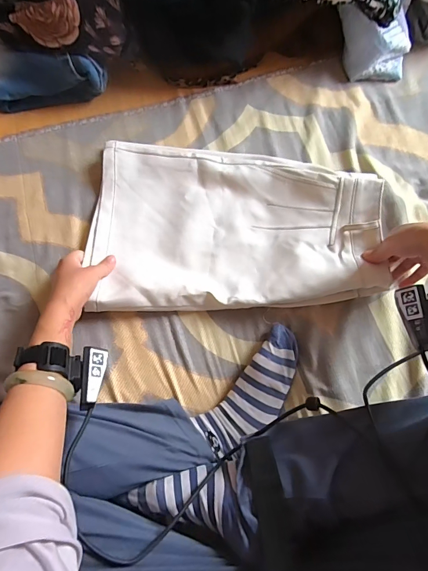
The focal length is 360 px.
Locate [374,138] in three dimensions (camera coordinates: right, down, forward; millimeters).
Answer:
(291, -267, 654)

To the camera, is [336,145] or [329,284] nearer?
[329,284]

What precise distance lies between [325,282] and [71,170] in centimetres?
46.7

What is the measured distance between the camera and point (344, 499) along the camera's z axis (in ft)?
1.285

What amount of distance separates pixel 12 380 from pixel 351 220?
0.492m

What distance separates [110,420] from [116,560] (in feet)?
0.481

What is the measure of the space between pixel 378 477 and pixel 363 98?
642 mm

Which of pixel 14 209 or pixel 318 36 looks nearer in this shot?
pixel 14 209

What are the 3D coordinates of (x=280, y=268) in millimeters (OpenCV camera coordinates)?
(101, -25, 546)

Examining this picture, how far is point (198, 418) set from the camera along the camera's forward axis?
20.02 inches

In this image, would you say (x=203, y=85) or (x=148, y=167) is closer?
(x=148, y=167)

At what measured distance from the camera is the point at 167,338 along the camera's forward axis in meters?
0.538

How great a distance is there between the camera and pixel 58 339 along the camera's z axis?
1.363 feet

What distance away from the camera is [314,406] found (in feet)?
1.416

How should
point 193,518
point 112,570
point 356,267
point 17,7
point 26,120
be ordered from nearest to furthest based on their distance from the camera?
point 112,570 < point 193,518 < point 356,267 < point 17,7 < point 26,120

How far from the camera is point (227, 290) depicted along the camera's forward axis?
53.9 cm

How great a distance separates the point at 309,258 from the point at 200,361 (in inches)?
8.80

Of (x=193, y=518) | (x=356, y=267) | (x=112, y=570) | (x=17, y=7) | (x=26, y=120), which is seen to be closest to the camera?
(x=112, y=570)

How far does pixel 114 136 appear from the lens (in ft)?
2.168

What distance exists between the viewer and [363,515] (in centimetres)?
37.7

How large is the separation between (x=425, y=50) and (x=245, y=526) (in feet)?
2.977

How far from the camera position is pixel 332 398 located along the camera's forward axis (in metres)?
0.514

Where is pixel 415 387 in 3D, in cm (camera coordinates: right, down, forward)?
(28.2, 14.3, 50.4)
